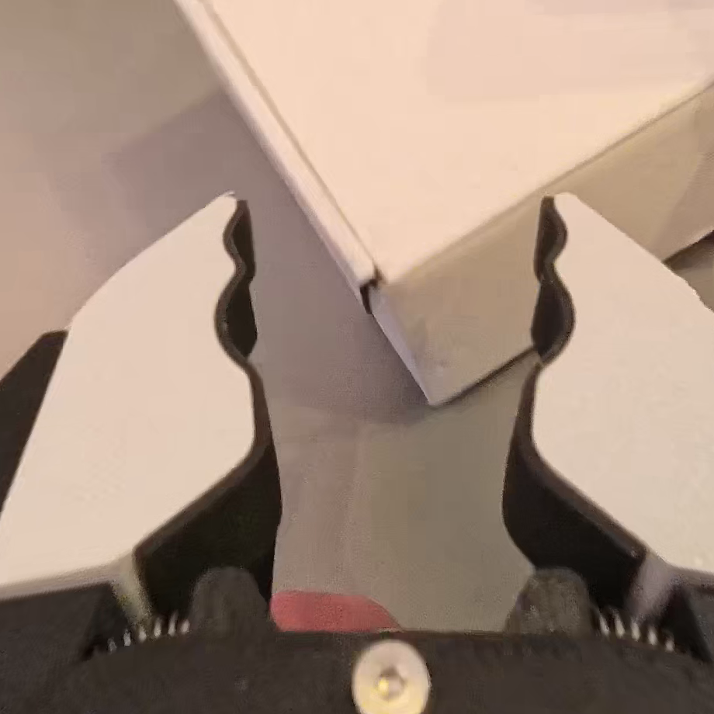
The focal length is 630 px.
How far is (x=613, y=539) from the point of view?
0.066 metres

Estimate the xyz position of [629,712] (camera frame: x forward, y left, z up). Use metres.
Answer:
(0.052, -0.021, -0.026)

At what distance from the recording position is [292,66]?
0.167 meters

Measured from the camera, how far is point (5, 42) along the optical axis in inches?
8.87

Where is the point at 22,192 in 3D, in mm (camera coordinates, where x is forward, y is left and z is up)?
(219, 117, 60)

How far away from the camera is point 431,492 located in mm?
206

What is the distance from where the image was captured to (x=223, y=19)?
0.170 m

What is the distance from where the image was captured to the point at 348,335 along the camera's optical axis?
212 millimetres

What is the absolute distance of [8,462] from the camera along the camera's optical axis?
0.076 metres

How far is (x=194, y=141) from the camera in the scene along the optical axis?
22.0cm

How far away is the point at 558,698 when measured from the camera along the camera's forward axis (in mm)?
53
